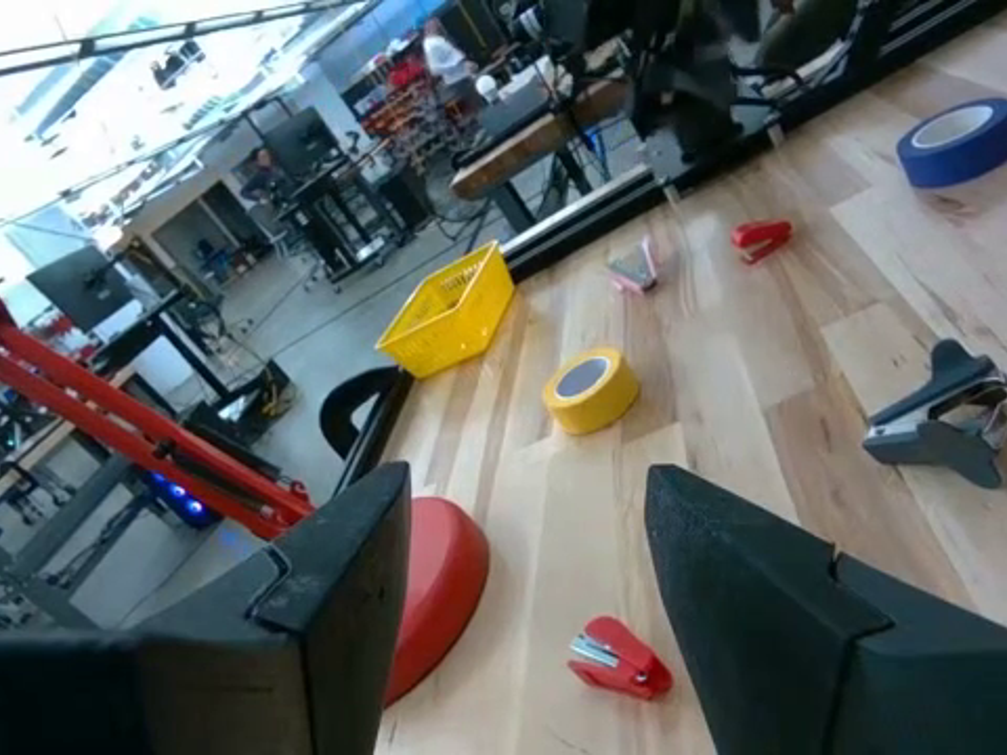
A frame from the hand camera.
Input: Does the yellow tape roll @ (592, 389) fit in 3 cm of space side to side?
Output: nope
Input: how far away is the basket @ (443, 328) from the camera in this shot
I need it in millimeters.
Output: I'd say 664 mm.
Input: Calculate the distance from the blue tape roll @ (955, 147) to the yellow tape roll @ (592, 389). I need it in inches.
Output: The distance is about 10.3 in.
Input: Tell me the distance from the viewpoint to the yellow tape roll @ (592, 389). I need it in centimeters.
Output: About 43.6 cm from the camera.
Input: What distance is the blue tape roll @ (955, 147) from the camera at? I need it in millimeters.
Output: 406 mm from the camera.
